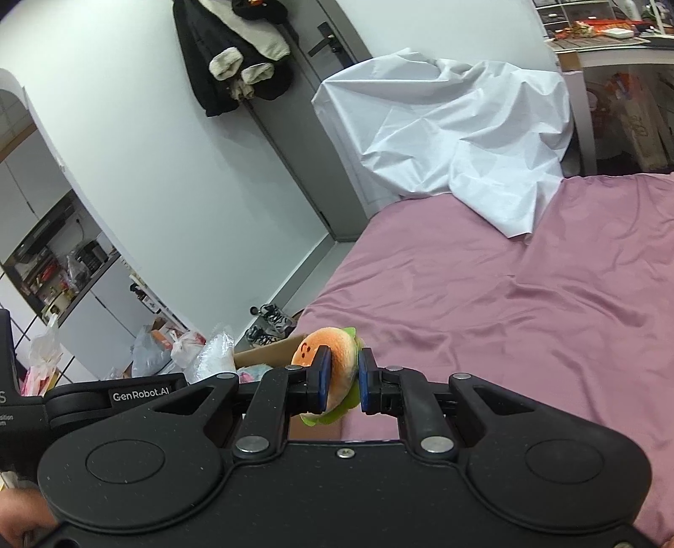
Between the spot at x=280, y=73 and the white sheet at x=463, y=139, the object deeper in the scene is the spot at x=280, y=73.
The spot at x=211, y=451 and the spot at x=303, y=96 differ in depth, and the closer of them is the spot at x=211, y=451.
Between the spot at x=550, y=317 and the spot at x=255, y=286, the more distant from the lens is the spot at x=255, y=286.
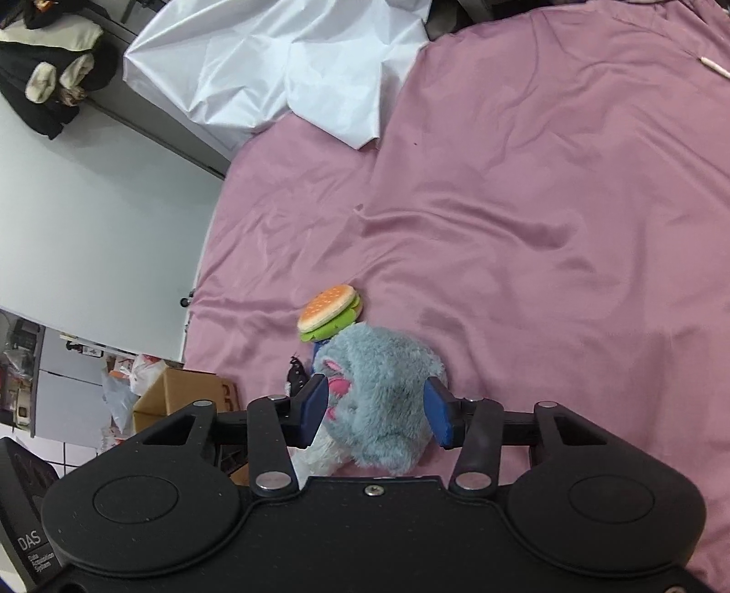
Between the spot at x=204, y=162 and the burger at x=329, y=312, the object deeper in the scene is the spot at x=204, y=162.
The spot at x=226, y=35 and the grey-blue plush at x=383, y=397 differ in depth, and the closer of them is the grey-blue plush at x=383, y=397.
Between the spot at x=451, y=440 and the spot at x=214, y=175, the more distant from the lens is the spot at x=214, y=175.
